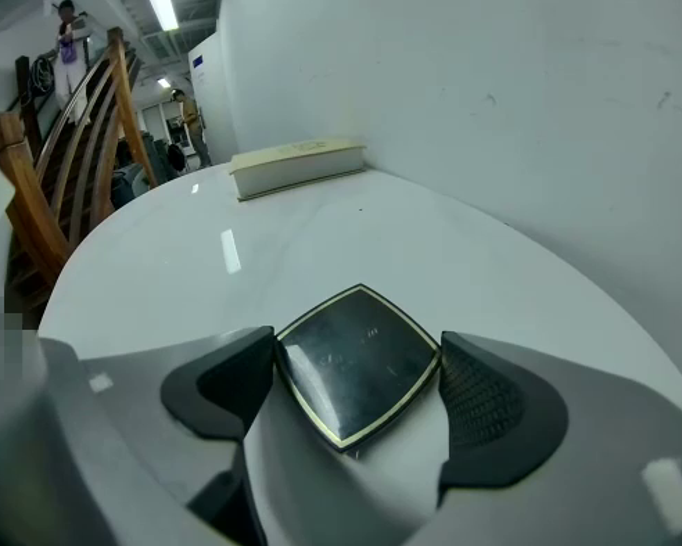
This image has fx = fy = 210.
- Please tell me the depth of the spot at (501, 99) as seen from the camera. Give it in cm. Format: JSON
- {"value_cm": 12.4}
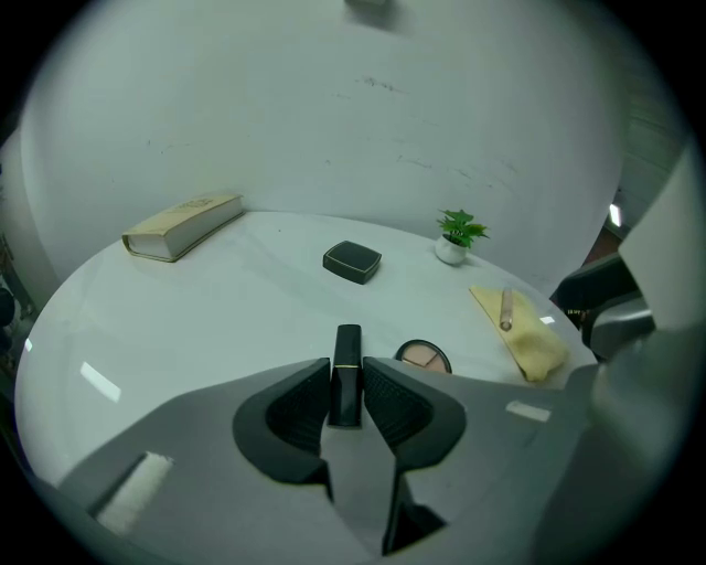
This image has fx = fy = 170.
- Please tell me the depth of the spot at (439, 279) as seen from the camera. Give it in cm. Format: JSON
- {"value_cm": 24.9}
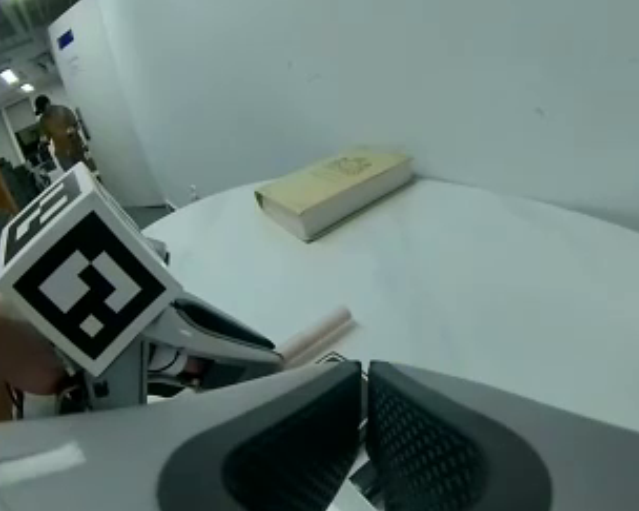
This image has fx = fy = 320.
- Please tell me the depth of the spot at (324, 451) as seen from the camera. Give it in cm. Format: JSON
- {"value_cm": 9.5}
